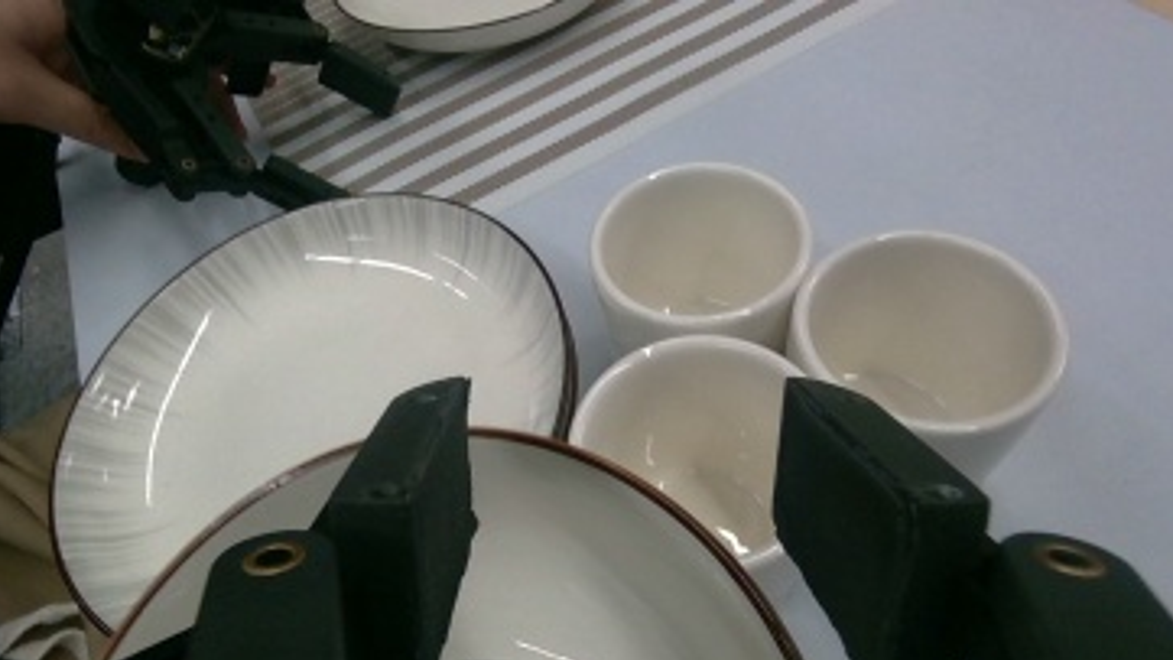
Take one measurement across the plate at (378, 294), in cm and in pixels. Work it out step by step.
True span ≈ 18.0 cm
Edges: (54, 484), (543, 271)
Span in pixels = √((543 − 54)² + (484 − 271)²) = 533 px
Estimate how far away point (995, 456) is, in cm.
17.6
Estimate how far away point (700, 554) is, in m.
0.10
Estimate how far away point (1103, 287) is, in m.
0.25
